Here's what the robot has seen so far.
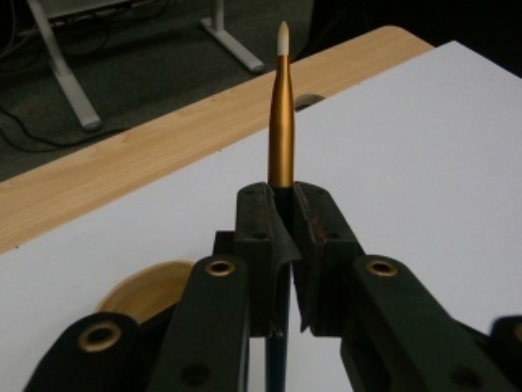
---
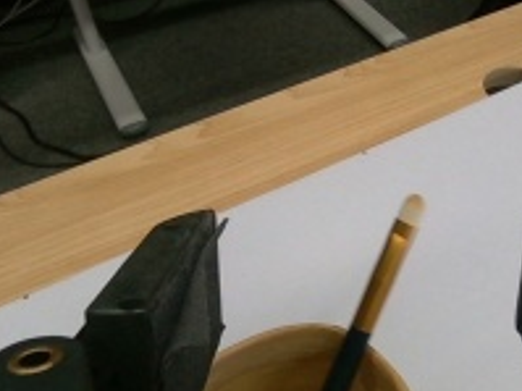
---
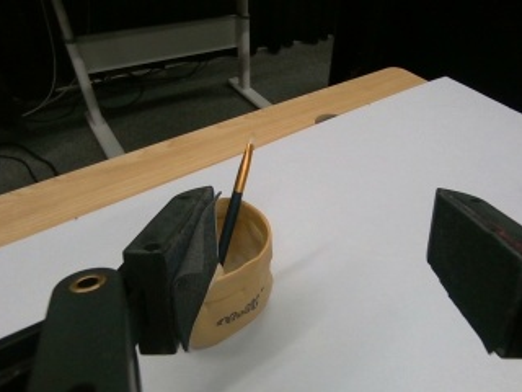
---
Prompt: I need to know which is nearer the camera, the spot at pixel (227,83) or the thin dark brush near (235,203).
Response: the thin dark brush near (235,203)

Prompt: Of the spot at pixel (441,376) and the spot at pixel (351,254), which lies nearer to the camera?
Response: the spot at pixel (441,376)

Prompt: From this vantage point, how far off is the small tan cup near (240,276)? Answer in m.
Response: 0.22 meters

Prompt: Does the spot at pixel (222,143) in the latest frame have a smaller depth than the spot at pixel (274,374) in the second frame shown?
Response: no

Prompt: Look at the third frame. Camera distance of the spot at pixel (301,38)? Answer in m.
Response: 2.38 meters

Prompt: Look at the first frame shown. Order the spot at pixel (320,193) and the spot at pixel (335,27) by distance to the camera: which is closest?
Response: the spot at pixel (320,193)

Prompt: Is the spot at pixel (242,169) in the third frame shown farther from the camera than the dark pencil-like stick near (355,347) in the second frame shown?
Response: yes

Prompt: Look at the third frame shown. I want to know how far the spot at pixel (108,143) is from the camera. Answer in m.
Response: 1.47 meters

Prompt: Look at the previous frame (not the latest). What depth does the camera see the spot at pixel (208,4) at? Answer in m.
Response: 1.77 meters

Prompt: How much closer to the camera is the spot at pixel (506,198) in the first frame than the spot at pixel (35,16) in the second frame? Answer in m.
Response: 1.42 meters

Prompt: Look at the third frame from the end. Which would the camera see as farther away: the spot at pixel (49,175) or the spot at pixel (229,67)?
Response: the spot at pixel (229,67)

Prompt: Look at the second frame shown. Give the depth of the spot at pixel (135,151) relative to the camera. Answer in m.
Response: 0.39 meters

